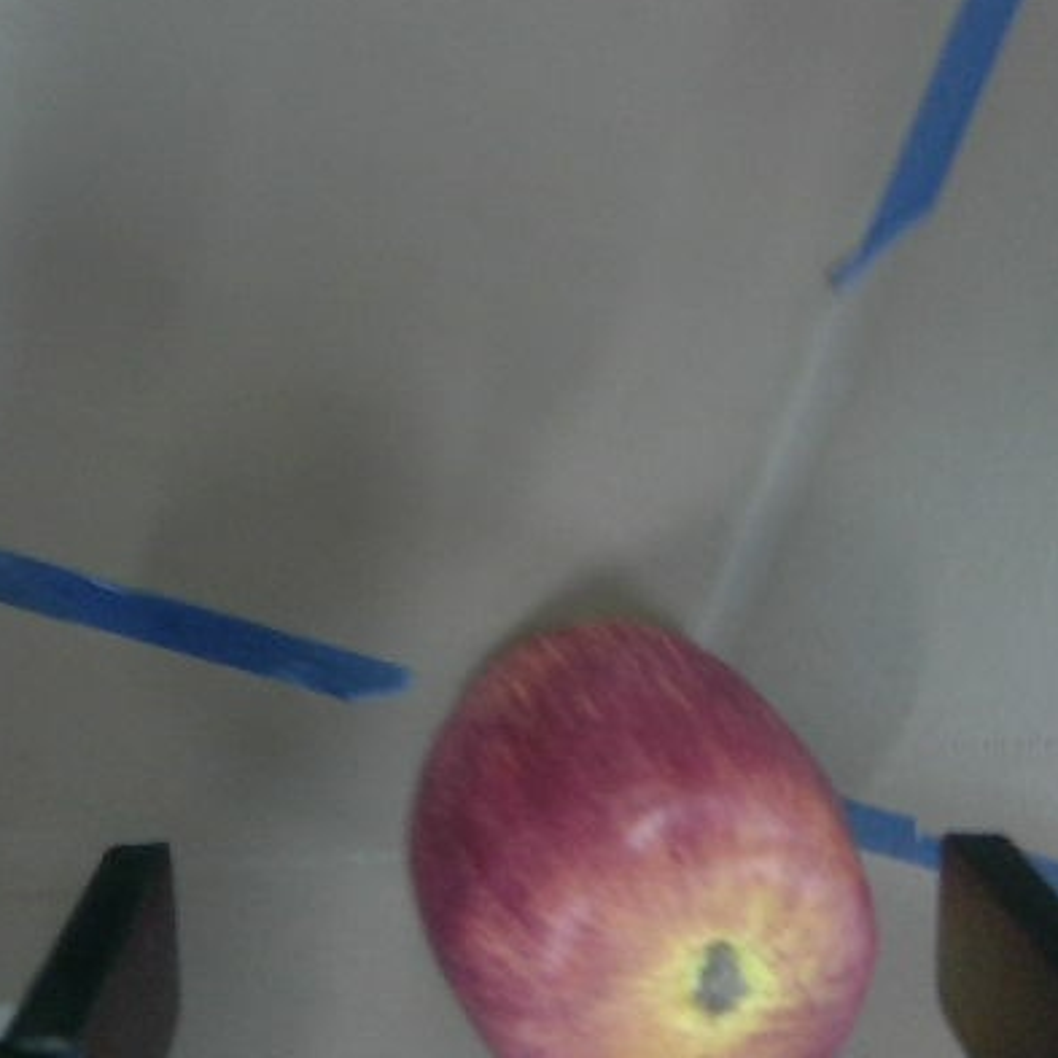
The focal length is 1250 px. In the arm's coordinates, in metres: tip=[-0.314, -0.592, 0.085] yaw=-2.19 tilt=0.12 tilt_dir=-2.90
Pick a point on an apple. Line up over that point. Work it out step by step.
Apple: at (642, 841)
Going straight down, the gripper lands at: (486, 655)
Offset right in the image ≈ 0.020 m
Offset up in the image ≈ -0.014 m
Image right, in the arm's axes = (cos(yaw), sin(yaw)) = (cos(-2.19), sin(-2.19)) = (-0.580, -0.814)
Image up, in the arm's axes = (-sin(yaw), cos(yaw)) = (0.814, -0.580)
Move = offset right × image right + offset up × image up = 0.020 × (-0.580, -0.814) + (-0.014) × (0.814, -0.580) = (-0.023, -0.008) m
New position = tip + move = (-0.314, -0.592) + (-0.023, -0.008) = (-0.337, -0.600) m
Length of the move = √((-0.023)² + (-0.008)²) = 0.024 m
Lined up before the move (within 0.02 m)? 0.024 ≥ 0.02, so no
